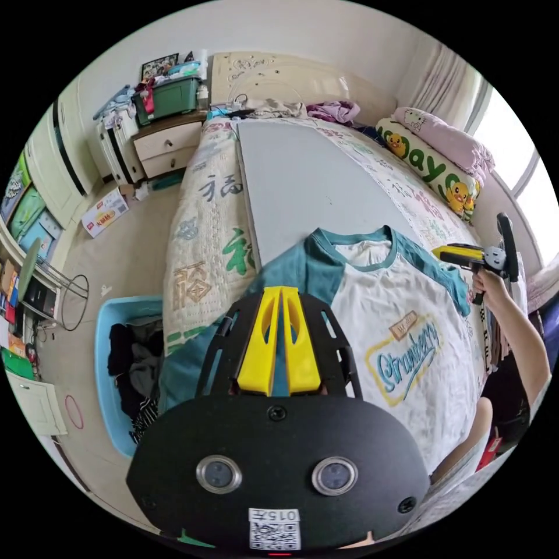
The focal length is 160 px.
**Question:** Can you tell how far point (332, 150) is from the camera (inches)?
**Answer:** Maybe 22.7 inches.

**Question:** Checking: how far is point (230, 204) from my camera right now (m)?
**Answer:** The camera is 0.348 meters from point (230, 204).

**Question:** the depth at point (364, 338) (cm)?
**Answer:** Estimated at 23.0 centimeters.

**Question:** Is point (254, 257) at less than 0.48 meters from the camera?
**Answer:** Yep

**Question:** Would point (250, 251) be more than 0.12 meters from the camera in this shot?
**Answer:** Yep

